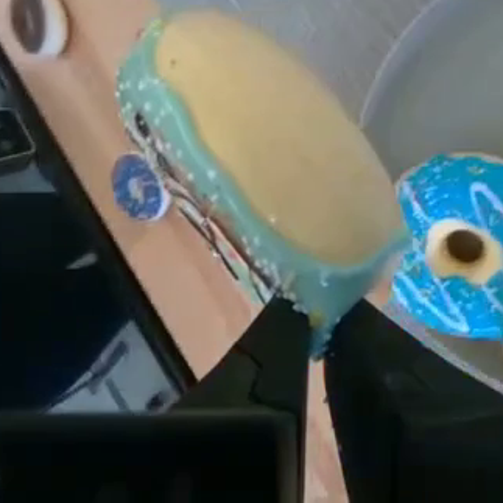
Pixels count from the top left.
Side to side, the width of the green donut located at (251, 161) is about 3.4 centimetres.
At its longest, the green donut located at (251, 161) measures roughly 6.5 centimetres.
The depth of the green donut located at (251, 161) is 9.0 centimetres.
